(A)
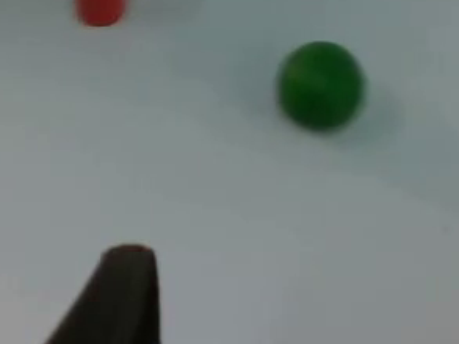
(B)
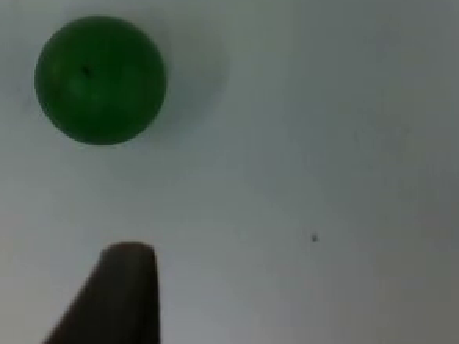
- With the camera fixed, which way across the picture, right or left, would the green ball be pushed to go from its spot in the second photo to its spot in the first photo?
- right
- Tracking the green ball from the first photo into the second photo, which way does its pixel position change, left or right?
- left
